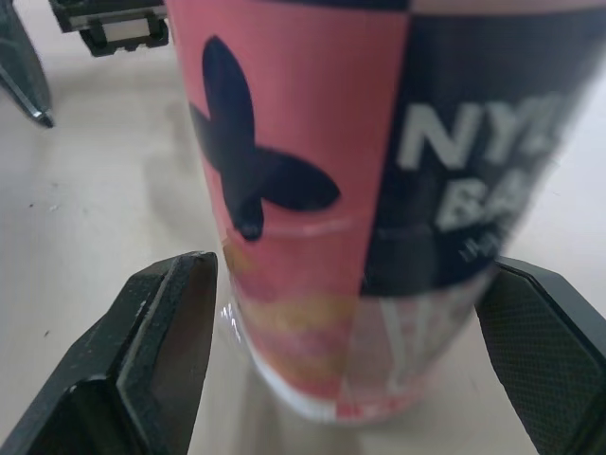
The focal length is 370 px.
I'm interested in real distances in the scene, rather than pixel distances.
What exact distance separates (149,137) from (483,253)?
0.567ft

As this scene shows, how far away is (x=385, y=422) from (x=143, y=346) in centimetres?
6.4

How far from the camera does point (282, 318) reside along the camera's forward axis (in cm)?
7.6

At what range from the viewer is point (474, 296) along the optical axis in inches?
3.13

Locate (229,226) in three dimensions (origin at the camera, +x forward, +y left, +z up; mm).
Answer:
(76, 15, 1)

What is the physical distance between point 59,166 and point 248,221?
149 mm

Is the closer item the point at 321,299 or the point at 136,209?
the point at 321,299

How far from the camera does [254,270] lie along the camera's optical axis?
75 mm

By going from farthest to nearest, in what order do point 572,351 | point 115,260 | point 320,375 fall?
point 115,260 → point 320,375 → point 572,351

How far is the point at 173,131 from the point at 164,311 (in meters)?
0.154

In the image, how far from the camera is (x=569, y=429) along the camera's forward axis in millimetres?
62

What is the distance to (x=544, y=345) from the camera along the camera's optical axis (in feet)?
0.223

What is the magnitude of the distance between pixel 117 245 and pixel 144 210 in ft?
0.064

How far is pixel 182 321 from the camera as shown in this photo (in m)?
0.068

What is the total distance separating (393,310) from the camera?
0.067m

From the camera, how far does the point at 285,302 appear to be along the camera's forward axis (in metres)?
0.073

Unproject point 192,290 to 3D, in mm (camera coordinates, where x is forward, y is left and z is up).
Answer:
(75, 22, -12)

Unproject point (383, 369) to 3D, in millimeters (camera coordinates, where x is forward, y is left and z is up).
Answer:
(82, -18, -31)

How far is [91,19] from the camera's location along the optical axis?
154 millimetres

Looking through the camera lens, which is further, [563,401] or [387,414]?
[387,414]

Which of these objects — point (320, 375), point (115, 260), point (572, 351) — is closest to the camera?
point (572, 351)

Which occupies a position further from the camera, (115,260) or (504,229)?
(115,260)

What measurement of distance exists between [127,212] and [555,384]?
0.149 meters
